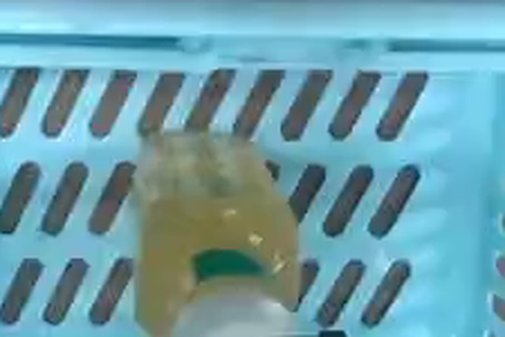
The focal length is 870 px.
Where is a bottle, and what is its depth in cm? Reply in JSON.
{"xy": [214, 295], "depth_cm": 26.5}
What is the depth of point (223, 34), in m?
0.208
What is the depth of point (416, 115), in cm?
39.8
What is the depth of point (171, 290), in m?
0.285
